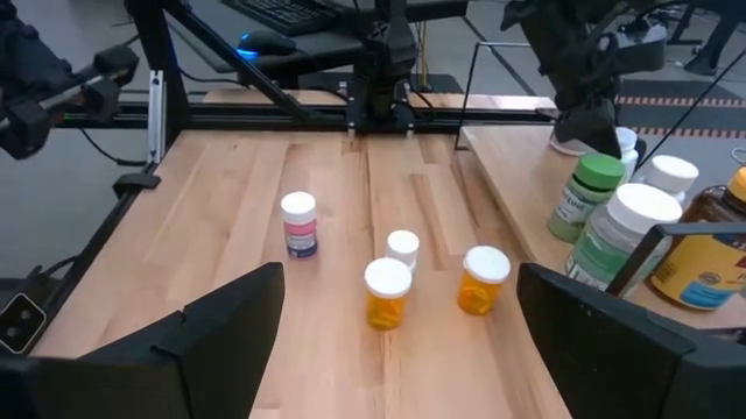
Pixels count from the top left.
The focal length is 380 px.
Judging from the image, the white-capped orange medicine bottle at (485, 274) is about 7.7 centimetres long.
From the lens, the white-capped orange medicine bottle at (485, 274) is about 37.1 centimetres away.
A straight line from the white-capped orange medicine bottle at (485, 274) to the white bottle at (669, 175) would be 22.3 centimetres long.
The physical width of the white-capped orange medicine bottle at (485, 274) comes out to 4.0 centimetres.
